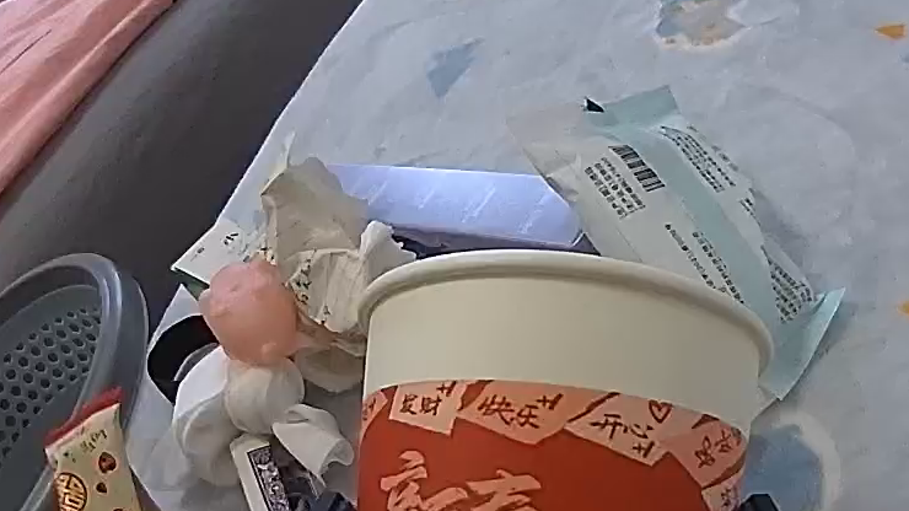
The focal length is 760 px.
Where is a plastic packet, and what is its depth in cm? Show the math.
Location: (681, 209)
Edges: (578, 112), (810, 363)
Apparent size = sqrt((810 - 578)^2 + (363 - 112)^2) = 342 px
Physical size: about 10.8 cm
Distance from the camera = focal length * physical size / apparent size = 760 * 10.8 / 342 = 24.0 cm
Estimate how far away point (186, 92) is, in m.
0.640
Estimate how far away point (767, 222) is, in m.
0.272
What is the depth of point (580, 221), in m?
0.221
